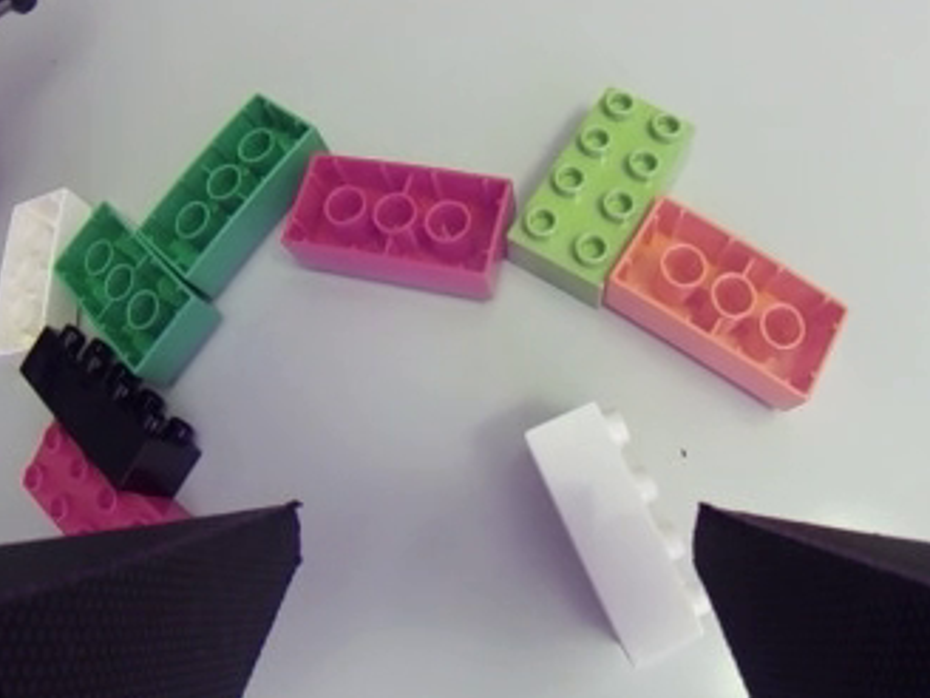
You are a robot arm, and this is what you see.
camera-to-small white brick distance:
145 millimetres
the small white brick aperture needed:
20 millimetres
